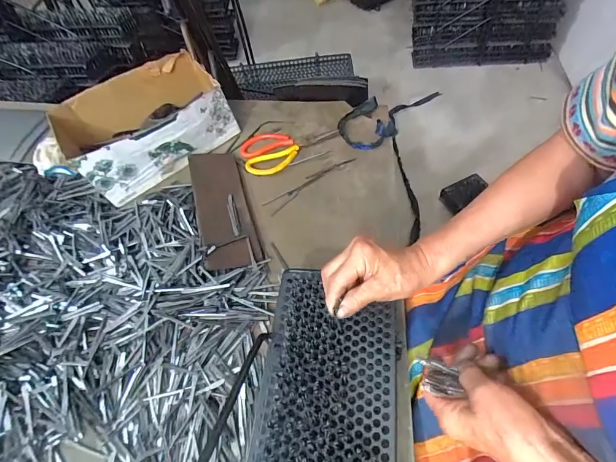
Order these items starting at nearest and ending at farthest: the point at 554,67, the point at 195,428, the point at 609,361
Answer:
the point at 609,361 < the point at 195,428 < the point at 554,67

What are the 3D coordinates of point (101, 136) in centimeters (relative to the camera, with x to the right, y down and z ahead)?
(-42.6, -19.8, 77.0)

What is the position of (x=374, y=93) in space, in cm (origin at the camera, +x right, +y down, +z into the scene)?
(30.0, -60.9, 154.1)

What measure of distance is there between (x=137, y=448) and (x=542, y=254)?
507 millimetres

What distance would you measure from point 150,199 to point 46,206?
0.616 ft

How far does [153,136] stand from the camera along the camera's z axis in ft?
2.060

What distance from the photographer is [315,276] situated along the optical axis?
0.446 m

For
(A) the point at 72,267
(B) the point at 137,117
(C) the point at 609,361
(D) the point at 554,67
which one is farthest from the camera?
(D) the point at 554,67

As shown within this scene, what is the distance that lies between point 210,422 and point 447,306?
0.321 metres

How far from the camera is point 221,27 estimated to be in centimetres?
192.4

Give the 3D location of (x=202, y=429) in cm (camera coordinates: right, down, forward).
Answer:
(-11.9, 22.8, 41.8)

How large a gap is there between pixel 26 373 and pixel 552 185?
678 mm

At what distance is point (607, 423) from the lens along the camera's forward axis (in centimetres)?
22.8

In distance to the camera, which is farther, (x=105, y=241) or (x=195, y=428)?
(x=105, y=241)

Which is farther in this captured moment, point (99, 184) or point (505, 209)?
point (99, 184)

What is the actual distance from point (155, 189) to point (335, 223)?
36.2 cm

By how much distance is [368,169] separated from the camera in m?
0.621

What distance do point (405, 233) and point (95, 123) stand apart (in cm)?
65.3

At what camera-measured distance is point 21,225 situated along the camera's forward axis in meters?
0.664

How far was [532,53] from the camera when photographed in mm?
1391

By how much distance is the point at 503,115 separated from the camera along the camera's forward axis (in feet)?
4.393

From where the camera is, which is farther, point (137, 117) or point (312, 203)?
point (137, 117)

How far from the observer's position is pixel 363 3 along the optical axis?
6.383ft
